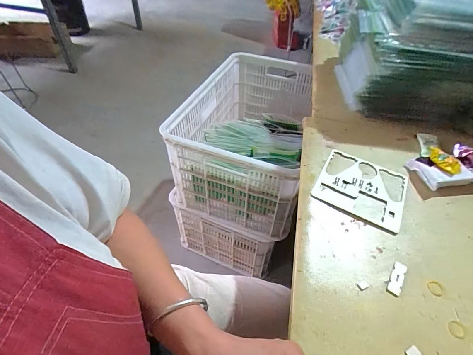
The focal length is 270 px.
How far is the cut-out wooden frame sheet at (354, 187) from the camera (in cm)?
47.9
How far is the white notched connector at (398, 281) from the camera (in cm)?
37.0
